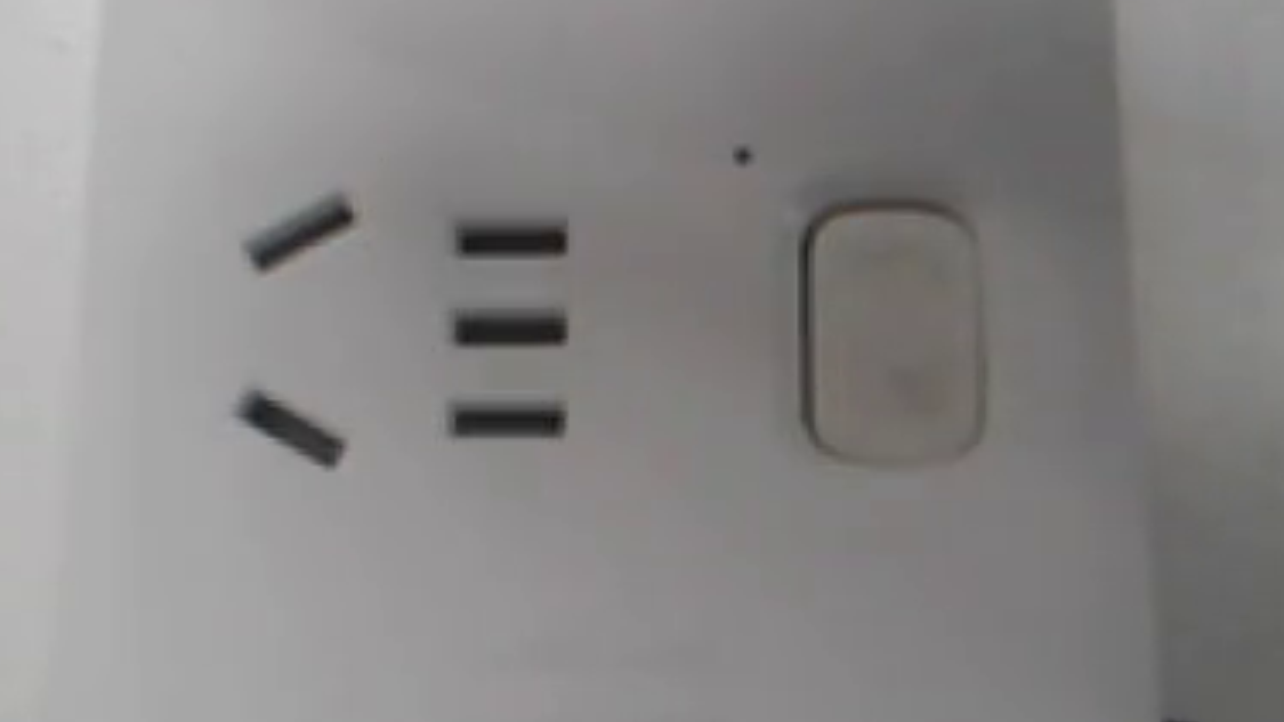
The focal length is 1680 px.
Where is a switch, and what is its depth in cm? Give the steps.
Location: (888, 272)
Edge pixels: (893, 207), (893, 463)
Apparent span = 463 - 207 = 256 px
Actual span ≈ 1.7 cm
Depth = focal length × actual span / apparent span = 1680 × 1.7 / 256 = 11.2 cm
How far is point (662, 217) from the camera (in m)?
0.113
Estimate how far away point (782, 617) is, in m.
0.106
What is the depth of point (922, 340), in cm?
10.9
